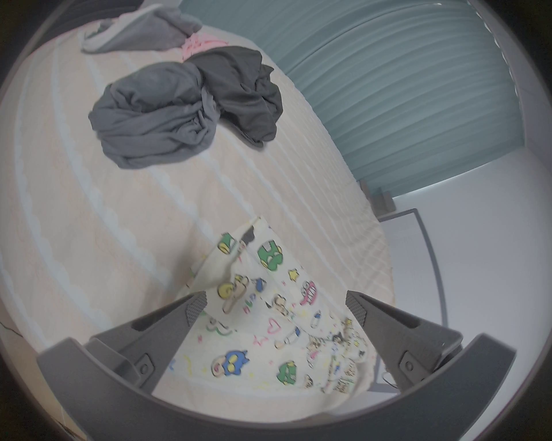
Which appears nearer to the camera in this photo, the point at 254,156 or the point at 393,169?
the point at 254,156

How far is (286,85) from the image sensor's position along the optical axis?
67.8 centimetres

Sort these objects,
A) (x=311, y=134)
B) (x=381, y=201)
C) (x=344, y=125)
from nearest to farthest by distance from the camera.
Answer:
(x=311, y=134)
(x=344, y=125)
(x=381, y=201)

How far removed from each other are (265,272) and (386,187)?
183.9cm

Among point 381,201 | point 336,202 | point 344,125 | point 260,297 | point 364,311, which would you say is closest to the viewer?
point 364,311

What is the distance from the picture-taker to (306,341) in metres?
0.225

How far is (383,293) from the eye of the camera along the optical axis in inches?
23.70

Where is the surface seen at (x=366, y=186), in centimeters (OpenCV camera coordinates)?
(104.2, -38.6, 151.1)

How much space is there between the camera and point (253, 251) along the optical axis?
8.39 inches

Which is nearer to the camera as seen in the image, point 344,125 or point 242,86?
point 242,86

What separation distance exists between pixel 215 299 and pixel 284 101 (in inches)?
28.74

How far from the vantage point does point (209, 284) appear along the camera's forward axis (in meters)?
0.144

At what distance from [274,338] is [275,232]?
17.0cm

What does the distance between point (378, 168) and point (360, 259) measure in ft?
4.092

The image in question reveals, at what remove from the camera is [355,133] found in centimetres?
118.3

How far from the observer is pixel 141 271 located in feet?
0.371

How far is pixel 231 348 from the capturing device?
13.5cm

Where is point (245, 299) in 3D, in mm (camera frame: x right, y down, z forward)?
(-37, 98, 171)

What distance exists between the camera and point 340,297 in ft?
1.258

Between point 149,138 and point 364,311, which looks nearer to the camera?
point 364,311

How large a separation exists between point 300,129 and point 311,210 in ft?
1.245

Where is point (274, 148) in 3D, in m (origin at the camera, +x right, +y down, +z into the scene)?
(-0.003, -0.183, 0.357)

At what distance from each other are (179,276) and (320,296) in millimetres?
292
